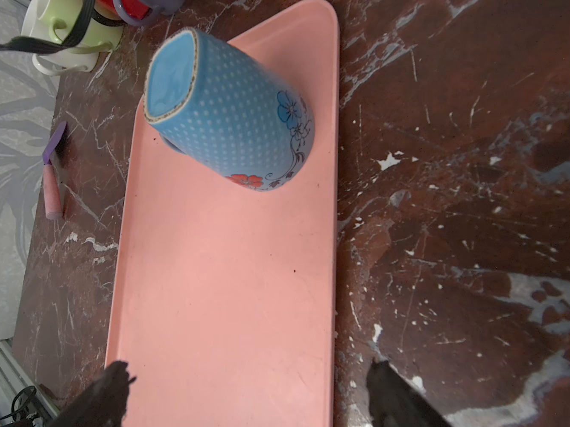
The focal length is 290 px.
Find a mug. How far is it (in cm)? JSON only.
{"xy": [227, 114], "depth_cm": 16.4}
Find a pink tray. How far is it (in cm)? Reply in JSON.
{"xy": [222, 320], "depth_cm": 24.8}
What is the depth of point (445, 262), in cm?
15.9
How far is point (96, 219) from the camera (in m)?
0.436
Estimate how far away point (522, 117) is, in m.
0.148
